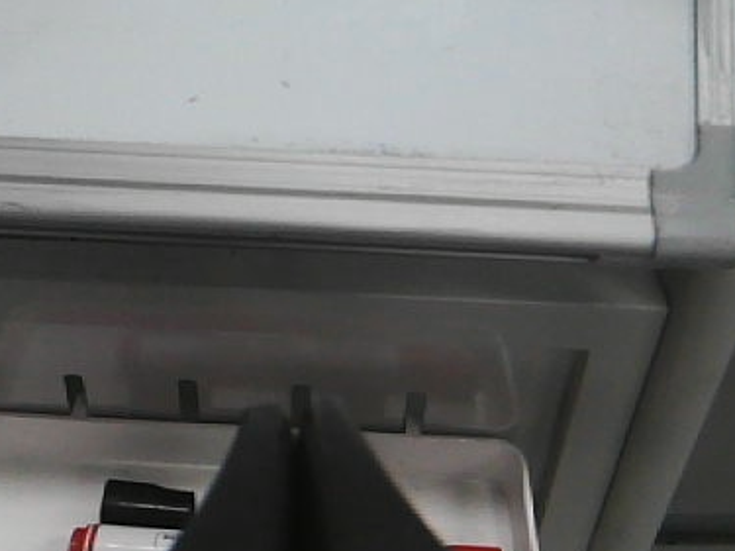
### What's the range from the camera to the black cap?
The black cap lies at roughly 33.8 centimetres from the camera.

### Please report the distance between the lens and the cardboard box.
There isn't a cardboard box in this view.

